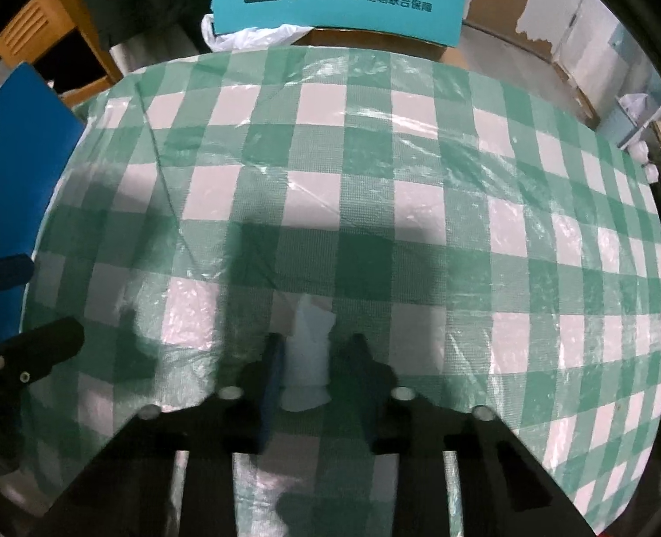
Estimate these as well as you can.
range to point (362, 242): 13.8 cm
point (279, 50) z distance from camera: 15.0 cm
camera range to point (159, 417): 5.9 cm
d(point (520, 319), point (159, 417)): 17.5 cm
point (176, 131) depth beyond point (261, 373): 6.0 cm
sensor-to-point (520, 319) distance: 13.0 cm
camera depth of point (187, 152): 14.4 cm
